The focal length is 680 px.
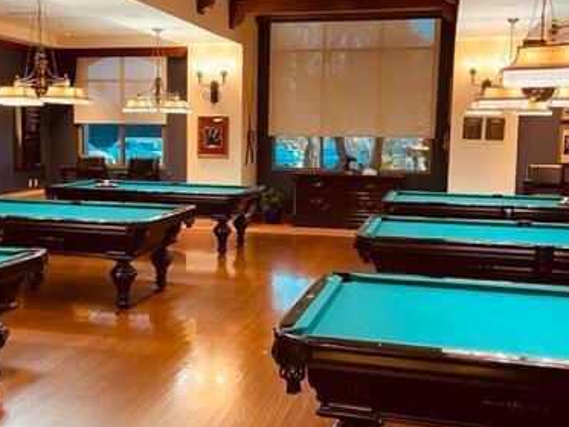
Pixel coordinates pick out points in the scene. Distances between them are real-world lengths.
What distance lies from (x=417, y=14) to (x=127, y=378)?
332 inches

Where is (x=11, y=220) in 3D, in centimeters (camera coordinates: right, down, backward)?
(-230, 6, -559)

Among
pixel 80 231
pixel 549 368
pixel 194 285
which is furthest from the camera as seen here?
pixel 194 285

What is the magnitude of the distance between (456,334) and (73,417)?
2.10 m

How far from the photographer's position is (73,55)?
11738 mm

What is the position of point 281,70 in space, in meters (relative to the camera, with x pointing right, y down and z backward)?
(-0.06, -2.42, -11.60)

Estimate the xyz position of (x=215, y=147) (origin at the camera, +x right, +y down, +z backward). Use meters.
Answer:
(-1.10, -1.06, -10.84)

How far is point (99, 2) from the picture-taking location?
6959 mm

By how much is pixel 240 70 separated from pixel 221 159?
1.42 metres

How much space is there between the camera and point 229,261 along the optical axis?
8.01 metres

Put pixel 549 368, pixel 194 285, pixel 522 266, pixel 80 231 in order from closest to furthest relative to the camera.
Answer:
pixel 549 368 → pixel 522 266 → pixel 80 231 → pixel 194 285

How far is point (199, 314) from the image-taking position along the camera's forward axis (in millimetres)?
5637

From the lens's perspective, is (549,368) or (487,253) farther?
(487,253)

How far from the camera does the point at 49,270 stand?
727 centimetres

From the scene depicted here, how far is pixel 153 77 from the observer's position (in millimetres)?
11509

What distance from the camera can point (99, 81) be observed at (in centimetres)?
1174

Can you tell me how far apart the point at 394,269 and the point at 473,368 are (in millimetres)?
2488

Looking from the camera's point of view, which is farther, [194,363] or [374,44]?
[374,44]

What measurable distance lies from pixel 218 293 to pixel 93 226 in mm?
1486

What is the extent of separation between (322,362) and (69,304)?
13.5ft

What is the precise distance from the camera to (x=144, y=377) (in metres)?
4.18

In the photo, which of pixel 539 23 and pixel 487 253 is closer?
pixel 487 253

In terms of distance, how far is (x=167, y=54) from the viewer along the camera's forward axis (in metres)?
11.2
